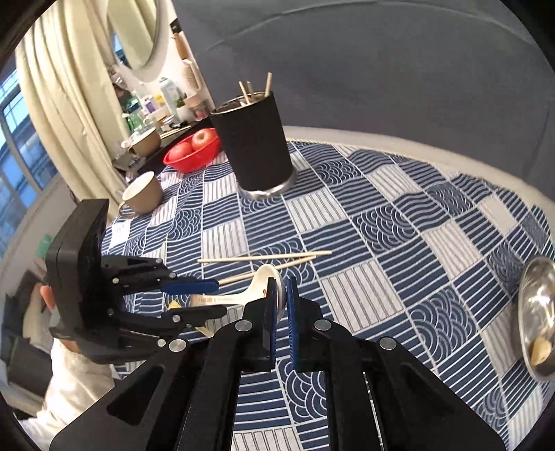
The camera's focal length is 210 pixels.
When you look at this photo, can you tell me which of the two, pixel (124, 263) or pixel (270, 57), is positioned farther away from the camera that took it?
pixel (270, 57)
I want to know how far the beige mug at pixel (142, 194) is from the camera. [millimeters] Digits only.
404
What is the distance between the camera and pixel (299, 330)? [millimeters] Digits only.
76
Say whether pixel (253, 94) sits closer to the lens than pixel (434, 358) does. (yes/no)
no
